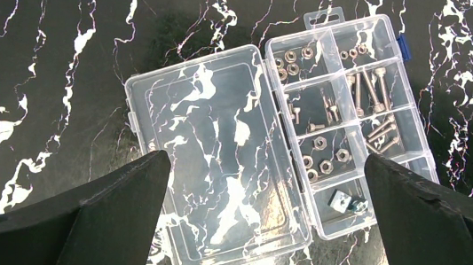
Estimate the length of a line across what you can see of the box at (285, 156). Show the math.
True span ~ 21.0 cm
Endpoints: (252, 45), (311, 239)
Apparent span = sqrt((311 - 252)**2 + (239 - 45)**2) = 203 px
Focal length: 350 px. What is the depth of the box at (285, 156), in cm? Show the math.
Depth = focal length * true span / apparent span = 350 * 21.0 / 203 = 36.2 cm
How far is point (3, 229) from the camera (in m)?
0.061
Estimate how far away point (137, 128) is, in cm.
33.4
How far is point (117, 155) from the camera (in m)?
0.335
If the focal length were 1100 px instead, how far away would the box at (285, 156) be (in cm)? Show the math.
Depth = focal length * true span / apparent span = 1100 * 21.0 / 203 = 113.8 cm
